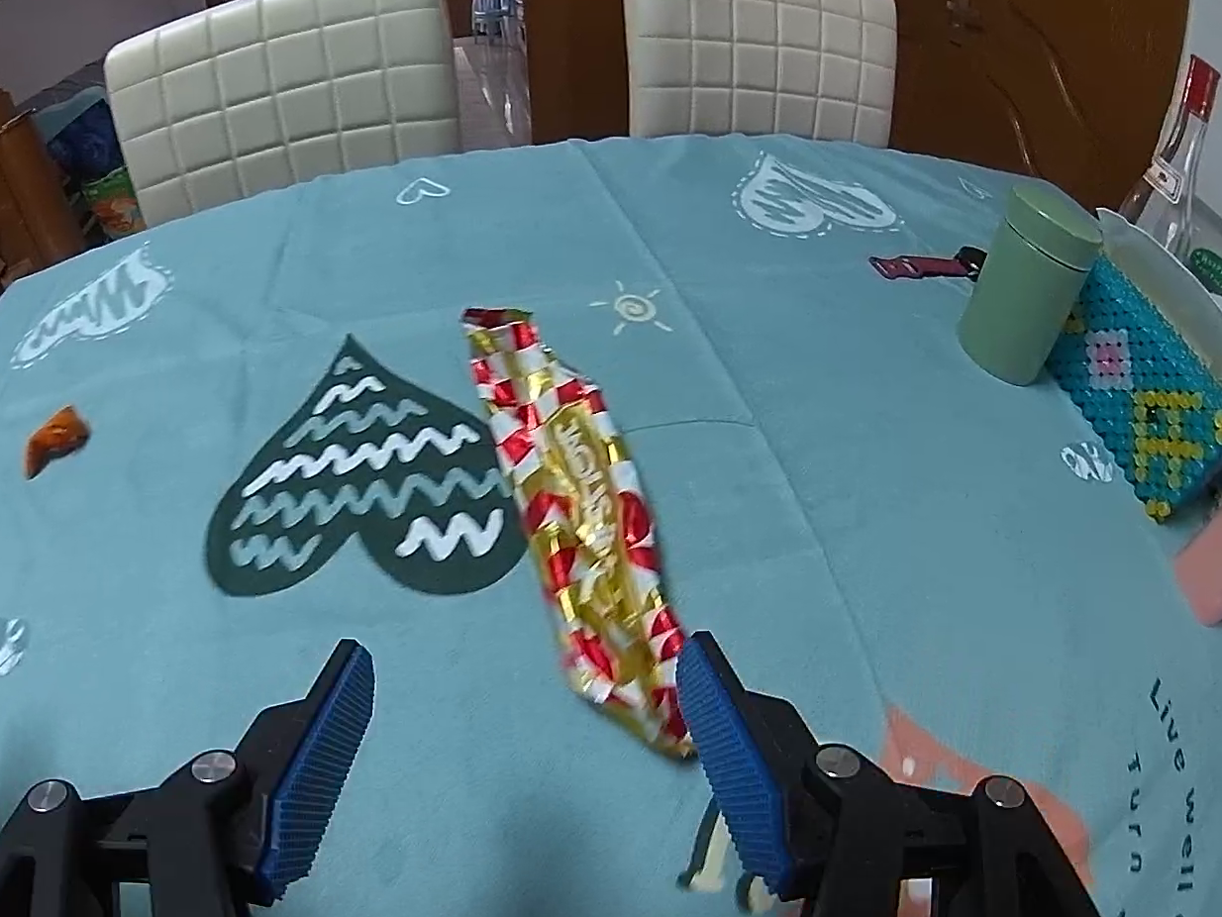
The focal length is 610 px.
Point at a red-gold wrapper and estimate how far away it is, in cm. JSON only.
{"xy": [565, 462], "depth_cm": 23.6}
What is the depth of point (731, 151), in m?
0.482
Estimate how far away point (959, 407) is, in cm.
27.2
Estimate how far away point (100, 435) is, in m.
0.296
